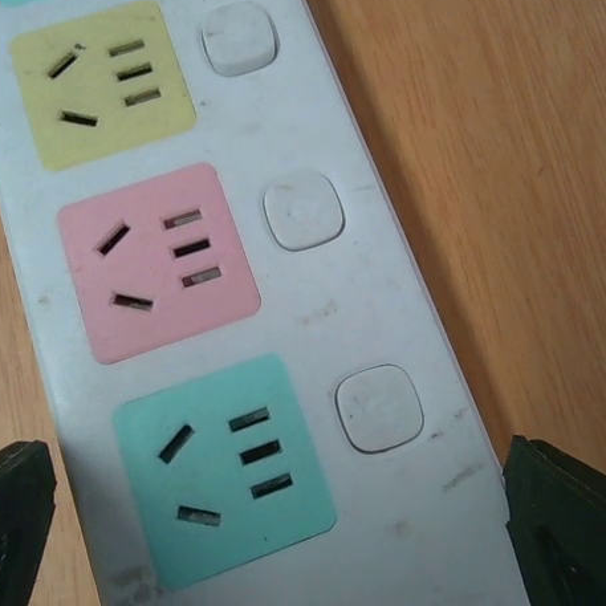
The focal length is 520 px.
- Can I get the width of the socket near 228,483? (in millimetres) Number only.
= 33
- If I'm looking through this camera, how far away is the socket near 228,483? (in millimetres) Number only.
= 95
